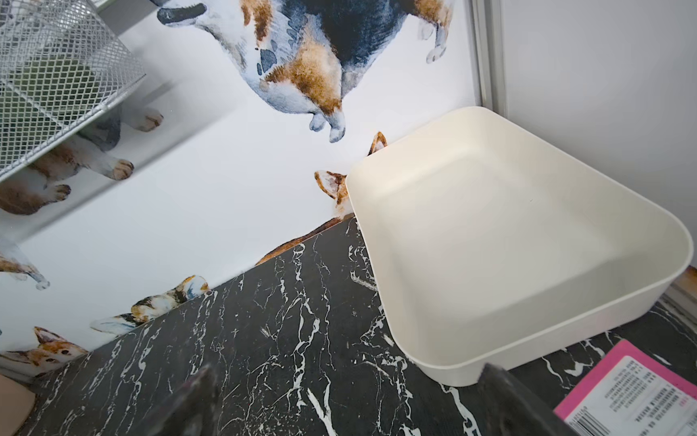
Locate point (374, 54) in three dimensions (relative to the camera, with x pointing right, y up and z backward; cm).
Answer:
(3.9, 22.9, -41.2)

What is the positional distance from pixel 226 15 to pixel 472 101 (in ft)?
1.306

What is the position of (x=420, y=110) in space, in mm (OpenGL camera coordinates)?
(125, 173, -471)

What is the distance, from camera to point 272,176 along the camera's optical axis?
1.591ft

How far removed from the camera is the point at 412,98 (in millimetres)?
457

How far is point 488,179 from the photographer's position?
43.3cm

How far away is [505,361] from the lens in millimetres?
234

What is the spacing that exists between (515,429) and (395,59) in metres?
0.447

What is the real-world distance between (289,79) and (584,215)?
0.418 metres

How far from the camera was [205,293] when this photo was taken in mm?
571

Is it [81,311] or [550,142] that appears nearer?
[550,142]

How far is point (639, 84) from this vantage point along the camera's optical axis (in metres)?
0.254

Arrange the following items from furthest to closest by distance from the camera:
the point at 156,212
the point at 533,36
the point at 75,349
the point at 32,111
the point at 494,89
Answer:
the point at 75,349
the point at 156,212
the point at 494,89
the point at 533,36
the point at 32,111

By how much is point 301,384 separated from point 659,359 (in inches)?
14.09

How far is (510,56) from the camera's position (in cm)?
39.9

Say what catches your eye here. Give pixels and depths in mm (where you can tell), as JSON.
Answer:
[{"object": "white bin", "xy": [542, 328]}, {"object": "pink-edged printed card", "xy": [663, 408], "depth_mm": 202}]

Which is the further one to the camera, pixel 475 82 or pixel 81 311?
pixel 81 311

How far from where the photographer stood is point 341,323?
1.253 ft
